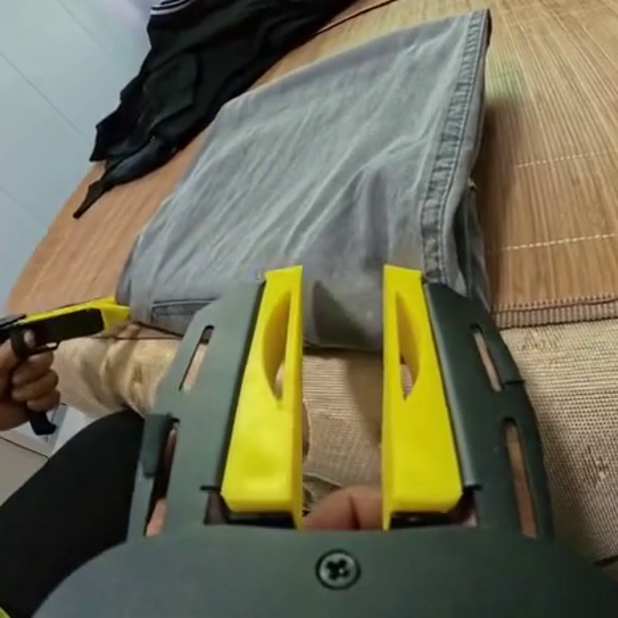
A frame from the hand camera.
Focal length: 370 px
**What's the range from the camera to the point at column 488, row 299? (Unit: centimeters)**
The point at column 488, row 299 sits about 16.3 centimeters away.

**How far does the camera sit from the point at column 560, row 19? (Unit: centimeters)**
I'd estimate 26.1 centimeters.

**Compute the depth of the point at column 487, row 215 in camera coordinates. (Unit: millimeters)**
About 193 millimeters.

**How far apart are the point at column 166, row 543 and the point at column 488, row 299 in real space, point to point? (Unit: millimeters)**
The distance is about 162 millimeters.

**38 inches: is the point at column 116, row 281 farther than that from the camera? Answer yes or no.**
no

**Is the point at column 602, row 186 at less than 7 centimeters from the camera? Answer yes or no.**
no

